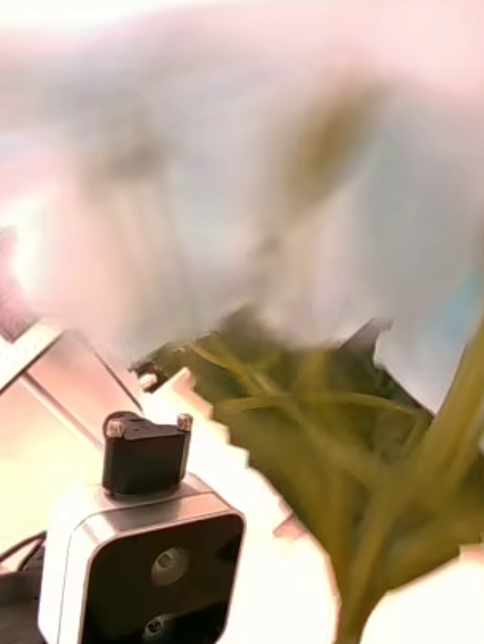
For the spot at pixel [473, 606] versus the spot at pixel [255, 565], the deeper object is the spot at pixel [255, 565].
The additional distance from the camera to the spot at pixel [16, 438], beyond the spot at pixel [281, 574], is 1753 millimetres.
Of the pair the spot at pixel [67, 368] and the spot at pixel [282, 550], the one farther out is the spot at pixel [67, 368].
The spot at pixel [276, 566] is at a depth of 574 millimetres.
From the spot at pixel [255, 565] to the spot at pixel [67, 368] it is 1773 millimetres.
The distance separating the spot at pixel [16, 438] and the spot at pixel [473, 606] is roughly 2158 millimetres.
